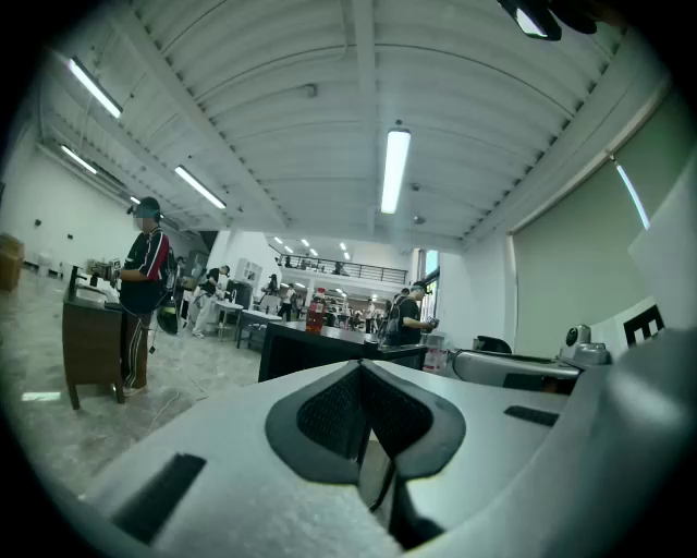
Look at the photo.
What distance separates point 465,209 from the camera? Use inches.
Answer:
approximately 84.4in
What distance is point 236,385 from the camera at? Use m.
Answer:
approximately 1.528m
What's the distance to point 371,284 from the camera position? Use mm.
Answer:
approximately 4349mm
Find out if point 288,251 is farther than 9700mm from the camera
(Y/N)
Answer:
N
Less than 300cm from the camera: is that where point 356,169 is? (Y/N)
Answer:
Y
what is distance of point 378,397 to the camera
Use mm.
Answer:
approximately 83mm
